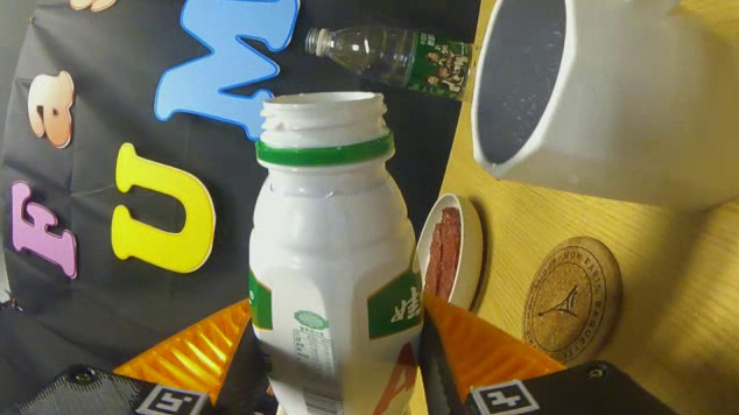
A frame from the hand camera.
**Question:** Locate a bottle and estimate the distance from the camera (mm). Write "absent" for anything that's not in the picture.
**Answer:** x=335, y=271, 98 mm

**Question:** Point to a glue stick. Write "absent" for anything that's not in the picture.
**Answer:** absent

